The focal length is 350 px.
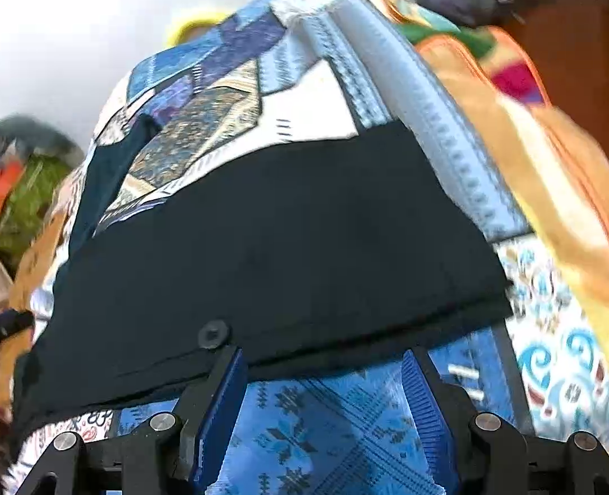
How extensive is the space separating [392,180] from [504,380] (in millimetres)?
145

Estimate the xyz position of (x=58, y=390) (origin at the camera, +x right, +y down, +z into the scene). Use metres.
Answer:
(-0.189, 0.103, 0.197)

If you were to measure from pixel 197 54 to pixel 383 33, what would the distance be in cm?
49.8

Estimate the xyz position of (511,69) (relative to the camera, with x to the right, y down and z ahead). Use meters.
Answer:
(0.192, -0.173, 0.253)

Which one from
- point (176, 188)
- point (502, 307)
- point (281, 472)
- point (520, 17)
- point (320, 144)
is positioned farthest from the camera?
point (520, 17)

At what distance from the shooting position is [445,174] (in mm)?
221

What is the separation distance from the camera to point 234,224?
22.6 cm

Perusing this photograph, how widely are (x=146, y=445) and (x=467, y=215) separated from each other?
0.19 meters

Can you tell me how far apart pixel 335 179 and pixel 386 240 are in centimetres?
7.1

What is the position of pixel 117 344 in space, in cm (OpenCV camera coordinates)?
(-12.4, 6.1, 19.7)

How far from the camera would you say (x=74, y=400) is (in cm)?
18.3

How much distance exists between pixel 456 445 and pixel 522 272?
0.409ft

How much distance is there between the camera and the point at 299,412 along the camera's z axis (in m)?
0.14

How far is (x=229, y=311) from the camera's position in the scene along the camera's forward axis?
180mm

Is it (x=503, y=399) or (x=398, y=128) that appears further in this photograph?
(x=398, y=128)

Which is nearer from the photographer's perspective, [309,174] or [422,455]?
[422,455]

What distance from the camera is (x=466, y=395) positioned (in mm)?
79

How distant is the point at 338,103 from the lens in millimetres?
322

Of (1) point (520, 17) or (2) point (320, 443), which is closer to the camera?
(2) point (320, 443)

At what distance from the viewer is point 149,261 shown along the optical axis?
0.786 ft

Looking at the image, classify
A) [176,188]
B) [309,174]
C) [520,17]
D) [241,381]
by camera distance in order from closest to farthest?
1. [241,381]
2. [309,174]
3. [176,188]
4. [520,17]

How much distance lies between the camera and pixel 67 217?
805 millimetres

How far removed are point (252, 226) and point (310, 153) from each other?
0.281 feet
